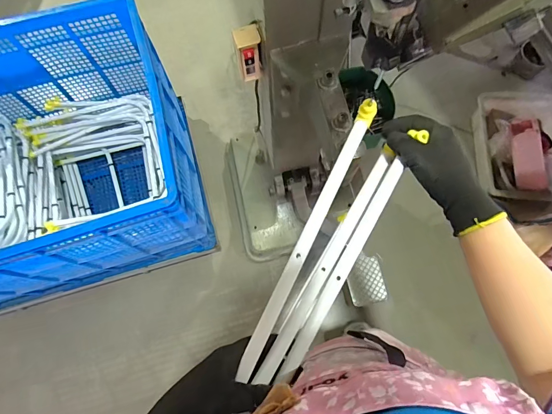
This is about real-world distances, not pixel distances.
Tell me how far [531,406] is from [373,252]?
1309 mm

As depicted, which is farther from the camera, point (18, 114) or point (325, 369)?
point (18, 114)

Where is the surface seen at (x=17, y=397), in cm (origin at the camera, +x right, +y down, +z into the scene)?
(-88.6, 65.4, 120.0)

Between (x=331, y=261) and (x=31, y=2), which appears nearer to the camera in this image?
(x=331, y=261)

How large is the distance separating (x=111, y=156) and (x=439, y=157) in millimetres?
1276

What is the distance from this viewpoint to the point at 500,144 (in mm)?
1431

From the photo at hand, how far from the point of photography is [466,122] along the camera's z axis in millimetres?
1668

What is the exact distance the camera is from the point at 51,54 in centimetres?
113.1

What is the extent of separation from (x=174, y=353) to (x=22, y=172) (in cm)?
81.9

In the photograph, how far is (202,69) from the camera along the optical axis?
66.92 inches

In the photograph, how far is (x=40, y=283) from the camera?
1126 millimetres

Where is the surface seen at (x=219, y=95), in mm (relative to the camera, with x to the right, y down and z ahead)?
(-264, -521, 1631)

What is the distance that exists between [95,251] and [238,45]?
69.2cm

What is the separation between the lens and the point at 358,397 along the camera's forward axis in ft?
0.786

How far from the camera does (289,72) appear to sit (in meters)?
0.625

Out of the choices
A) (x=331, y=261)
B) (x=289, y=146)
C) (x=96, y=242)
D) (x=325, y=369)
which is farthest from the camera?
(x=289, y=146)

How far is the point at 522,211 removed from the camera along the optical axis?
4.640ft

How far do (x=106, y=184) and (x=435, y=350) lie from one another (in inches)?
57.30

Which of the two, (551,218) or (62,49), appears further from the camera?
(551,218)

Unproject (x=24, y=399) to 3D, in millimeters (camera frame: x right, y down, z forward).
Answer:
(-867, 663, 1207)

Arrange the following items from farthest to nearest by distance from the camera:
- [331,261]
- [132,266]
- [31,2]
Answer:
1. [31,2]
2. [132,266]
3. [331,261]

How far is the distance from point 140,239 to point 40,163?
526mm

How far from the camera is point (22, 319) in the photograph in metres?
1.224
